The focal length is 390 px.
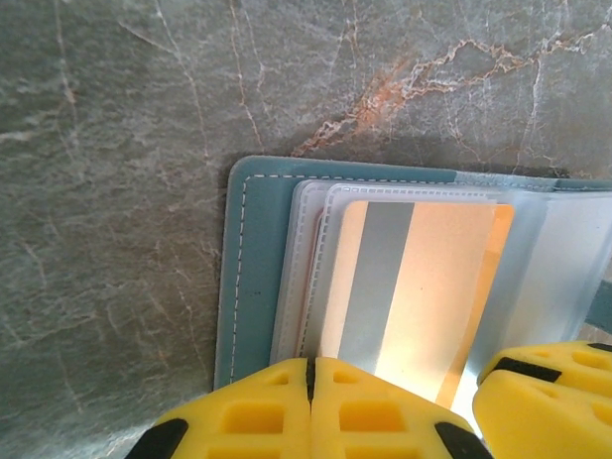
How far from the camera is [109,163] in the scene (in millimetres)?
66

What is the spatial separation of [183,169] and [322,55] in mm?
37

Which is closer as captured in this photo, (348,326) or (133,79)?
(133,79)

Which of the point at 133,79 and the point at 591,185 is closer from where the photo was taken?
the point at 133,79

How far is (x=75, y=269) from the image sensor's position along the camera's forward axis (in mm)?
69

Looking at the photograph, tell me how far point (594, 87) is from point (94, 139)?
158 millimetres

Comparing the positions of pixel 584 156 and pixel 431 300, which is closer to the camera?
pixel 431 300

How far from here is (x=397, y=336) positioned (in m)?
0.103

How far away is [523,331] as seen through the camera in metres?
0.136

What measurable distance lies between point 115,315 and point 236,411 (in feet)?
0.098

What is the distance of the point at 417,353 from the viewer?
11.0cm

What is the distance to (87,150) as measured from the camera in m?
0.064

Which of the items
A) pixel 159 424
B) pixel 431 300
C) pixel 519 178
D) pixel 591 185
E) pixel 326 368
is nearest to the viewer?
pixel 159 424

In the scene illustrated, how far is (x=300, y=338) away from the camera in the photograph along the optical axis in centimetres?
9.0

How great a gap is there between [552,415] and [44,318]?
0.111 m

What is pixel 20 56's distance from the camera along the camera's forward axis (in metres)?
0.056

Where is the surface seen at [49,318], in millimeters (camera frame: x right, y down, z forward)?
(-46, 16, 69)

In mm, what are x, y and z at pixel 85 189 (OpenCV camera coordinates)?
(-37, -7, 66)

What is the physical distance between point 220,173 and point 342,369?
0.048 m

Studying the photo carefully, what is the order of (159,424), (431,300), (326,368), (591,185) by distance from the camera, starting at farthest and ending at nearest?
(591,185) → (431,300) → (326,368) → (159,424)

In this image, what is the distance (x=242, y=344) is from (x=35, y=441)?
0.143ft

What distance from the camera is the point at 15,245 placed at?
0.063 meters

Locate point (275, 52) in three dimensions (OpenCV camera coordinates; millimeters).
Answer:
(-6, -34, 75)
